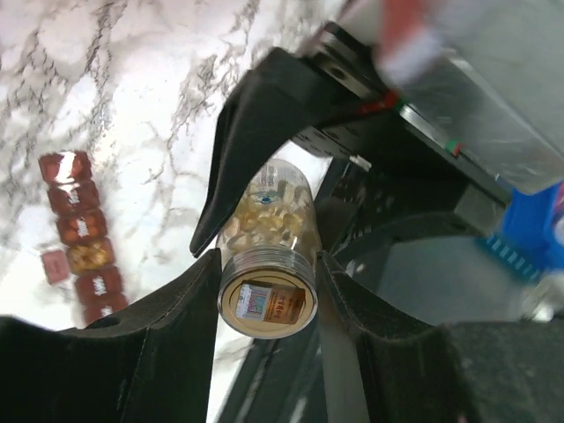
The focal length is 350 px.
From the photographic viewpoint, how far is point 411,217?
0.431 feet

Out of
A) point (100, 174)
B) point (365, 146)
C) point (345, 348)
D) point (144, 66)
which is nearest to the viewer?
point (345, 348)

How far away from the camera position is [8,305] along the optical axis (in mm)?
305

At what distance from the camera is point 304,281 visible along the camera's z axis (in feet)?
0.425

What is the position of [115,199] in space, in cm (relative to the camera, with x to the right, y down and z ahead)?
(-17.4, -1.7, 35.5)

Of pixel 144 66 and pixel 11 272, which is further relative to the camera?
pixel 144 66

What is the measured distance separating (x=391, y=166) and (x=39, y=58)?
366 millimetres

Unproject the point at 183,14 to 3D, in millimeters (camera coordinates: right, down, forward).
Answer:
(-120, -240, 407)

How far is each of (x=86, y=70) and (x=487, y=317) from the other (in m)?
0.739

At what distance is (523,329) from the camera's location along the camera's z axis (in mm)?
33

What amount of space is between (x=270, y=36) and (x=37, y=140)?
308mm

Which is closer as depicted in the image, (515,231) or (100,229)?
(100,229)

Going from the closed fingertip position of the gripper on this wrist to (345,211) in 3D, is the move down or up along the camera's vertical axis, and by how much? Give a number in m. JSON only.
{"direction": "up", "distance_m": 0.021}

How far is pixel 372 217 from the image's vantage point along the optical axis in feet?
0.502

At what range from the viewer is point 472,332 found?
0.033m

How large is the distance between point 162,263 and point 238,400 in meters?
0.187

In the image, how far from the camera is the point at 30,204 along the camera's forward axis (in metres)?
0.319

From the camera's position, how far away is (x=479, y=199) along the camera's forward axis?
11.5 centimetres

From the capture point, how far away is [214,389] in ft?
1.281

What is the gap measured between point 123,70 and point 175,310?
1.205ft

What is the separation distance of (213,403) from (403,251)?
35.1 cm

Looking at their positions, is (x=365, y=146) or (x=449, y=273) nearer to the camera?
(x=365, y=146)

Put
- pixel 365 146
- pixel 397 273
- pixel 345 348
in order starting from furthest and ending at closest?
pixel 397 273 > pixel 365 146 > pixel 345 348

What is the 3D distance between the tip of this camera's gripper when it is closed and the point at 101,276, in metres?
0.244

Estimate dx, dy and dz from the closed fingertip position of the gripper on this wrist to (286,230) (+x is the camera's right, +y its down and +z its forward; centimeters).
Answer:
(0.7, -1.2, -0.1)

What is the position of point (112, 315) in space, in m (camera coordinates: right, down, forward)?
(-0.041, 0.024, 0.082)

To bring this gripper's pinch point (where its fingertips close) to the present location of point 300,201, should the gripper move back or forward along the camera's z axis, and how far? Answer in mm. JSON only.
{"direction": "forward", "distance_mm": 19}
